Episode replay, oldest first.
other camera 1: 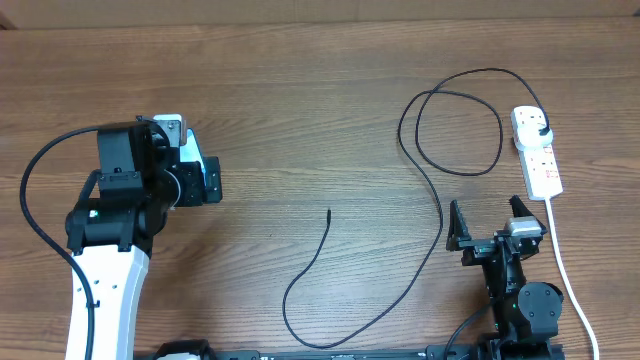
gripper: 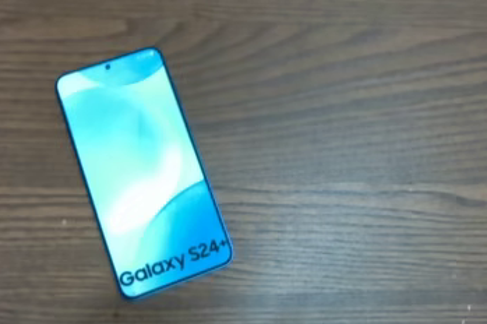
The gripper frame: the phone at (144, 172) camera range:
11.5 inches
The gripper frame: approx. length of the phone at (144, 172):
6.1 inches
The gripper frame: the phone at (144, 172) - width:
2.9 inches
